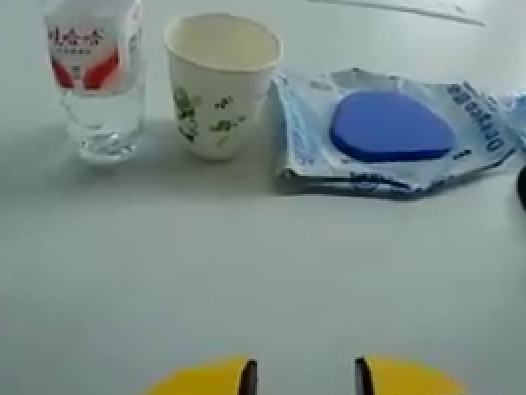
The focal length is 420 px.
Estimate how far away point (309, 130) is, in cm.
30.5
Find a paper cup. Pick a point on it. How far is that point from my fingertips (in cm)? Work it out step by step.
Where the fingertips would meet: at (299, 338), depth ≈ 12.4 cm
Paper cup: at (222, 54), depth ≈ 27.5 cm
Forward = object depth - fingertip depth = 27.5 - 12.4 = 15.1 cm
Right of the fingertips ≈ -5.6 cm
Down from the fingertips ≈ -13.4 cm
Total distance = √(forward² + right² + down²) = √(15.1² + (-5.6)² + (-13.4)²) = 21.0 cm
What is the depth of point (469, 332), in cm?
23.0
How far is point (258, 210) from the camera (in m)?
0.261
